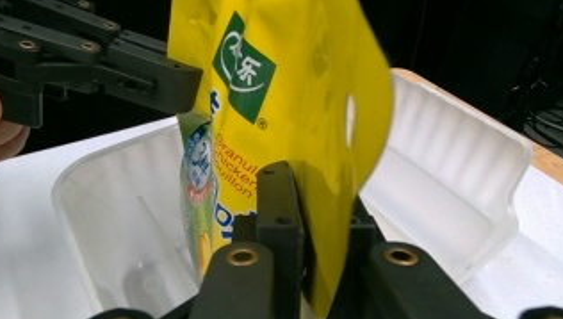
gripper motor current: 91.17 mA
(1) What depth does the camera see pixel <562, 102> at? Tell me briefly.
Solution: I'd estimate 174.2 cm.
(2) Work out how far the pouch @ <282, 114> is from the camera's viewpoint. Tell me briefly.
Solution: The pouch @ <282, 114> sits about 10.2 cm away.
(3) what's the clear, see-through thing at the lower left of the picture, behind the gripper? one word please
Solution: container
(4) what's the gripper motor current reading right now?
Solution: it's 91.17 mA
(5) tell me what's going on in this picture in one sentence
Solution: a black gripper is holding a yellow bag of granulated chicken bouillon over a white table with translucent plastic containers on it, while another black gripper reaches in from the left.
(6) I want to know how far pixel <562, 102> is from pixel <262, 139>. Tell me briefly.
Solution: It's about 206.0 cm.
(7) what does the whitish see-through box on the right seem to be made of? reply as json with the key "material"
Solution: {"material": "plastic"}
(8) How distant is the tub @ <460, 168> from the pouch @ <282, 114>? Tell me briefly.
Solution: Close to 19.4 cm.
